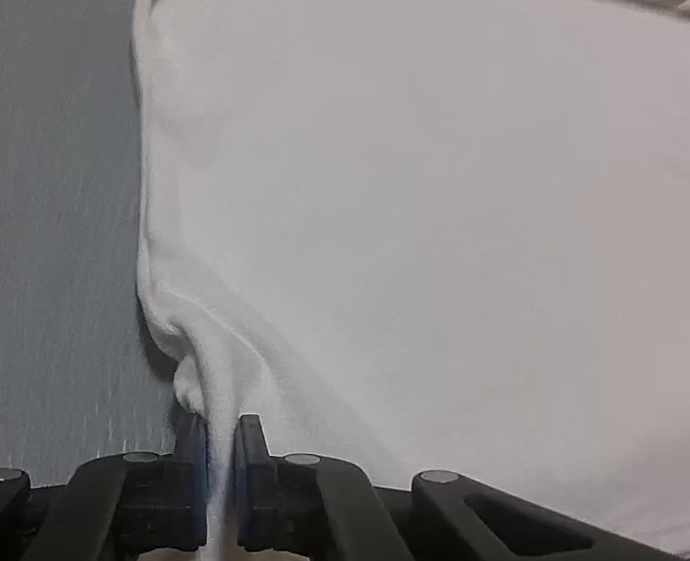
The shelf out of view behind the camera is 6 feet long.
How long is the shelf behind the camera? The shelf behind the camera is 6 feet long.
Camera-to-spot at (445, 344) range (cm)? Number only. 21.7
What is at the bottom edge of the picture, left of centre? A black robotic gripper
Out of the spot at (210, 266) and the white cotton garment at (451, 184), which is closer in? spot at (210, 266)
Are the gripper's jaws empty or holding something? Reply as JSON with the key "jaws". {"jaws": "holding something"}
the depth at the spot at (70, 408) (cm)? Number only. 17.8
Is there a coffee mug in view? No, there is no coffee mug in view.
